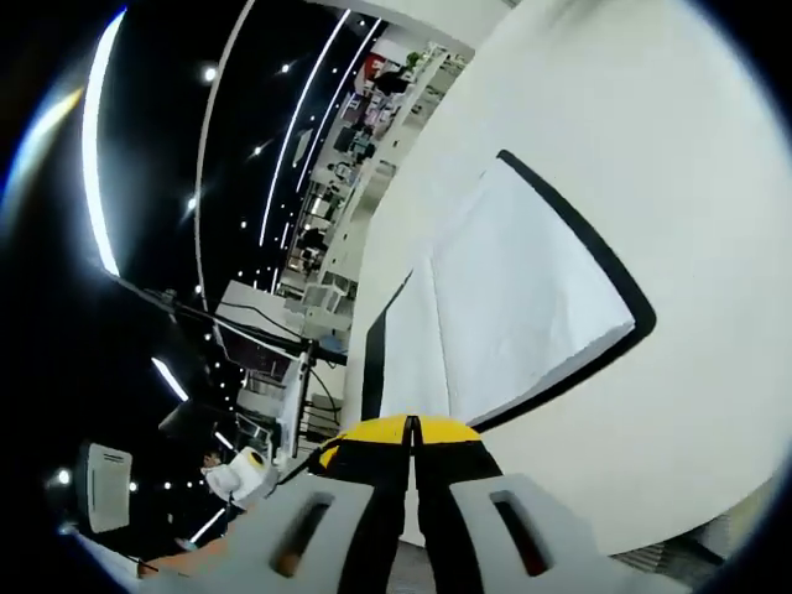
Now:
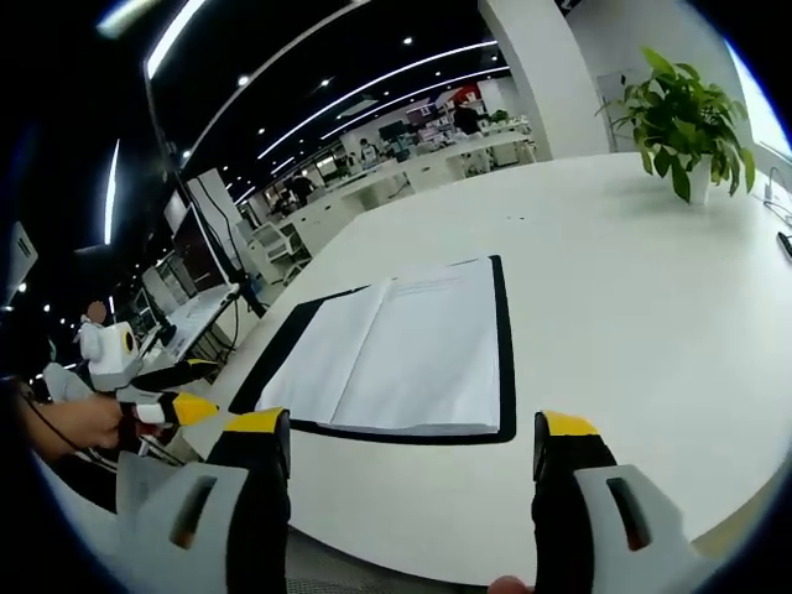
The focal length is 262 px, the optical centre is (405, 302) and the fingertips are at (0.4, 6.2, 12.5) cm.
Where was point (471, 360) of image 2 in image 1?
[553, 263]
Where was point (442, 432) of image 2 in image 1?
[574, 366]
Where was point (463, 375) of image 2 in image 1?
[558, 286]
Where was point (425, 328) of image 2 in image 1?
[487, 264]
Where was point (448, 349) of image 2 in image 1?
[523, 269]
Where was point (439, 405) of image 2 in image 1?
[552, 338]
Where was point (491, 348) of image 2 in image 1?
[565, 235]
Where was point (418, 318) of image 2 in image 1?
[475, 260]
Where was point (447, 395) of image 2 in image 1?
[554, 322]
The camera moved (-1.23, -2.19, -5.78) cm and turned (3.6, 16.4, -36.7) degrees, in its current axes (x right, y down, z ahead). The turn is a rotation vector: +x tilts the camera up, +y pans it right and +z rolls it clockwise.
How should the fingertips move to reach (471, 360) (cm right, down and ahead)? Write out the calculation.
In image 1: (553, 263)
Lens distortion: too large to triangulate
Estimated depth ≈ 27.0 cm
Right of the camera ≈ 7.0 cm
Down from the camera ≈ 6.3 cm
From the fingertips = (right, down, depth) − fingertips = (7.0, 6.3, 27.0) − (0.4, 6.2, 12.5) = (6.6, 0.1, 14.5) cm
Is that point where the fingertips would close? no
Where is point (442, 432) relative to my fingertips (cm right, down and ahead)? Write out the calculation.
In image 1: (574, 366)
Lens distortion: too large to triangulate
Estimated depth ≈ 22.3 cm
Right of the camera ≈ 3.4 cm
Down from the camera ≈ 12.3 cm
From the fingertips = (right, down, depth) − fingertips = (3.4, 12.3, 22.3) − (0.4, 6.2, 12.5) = (3.0, 6.1, 9.8) cm
Is that point where the fingertips would close? no
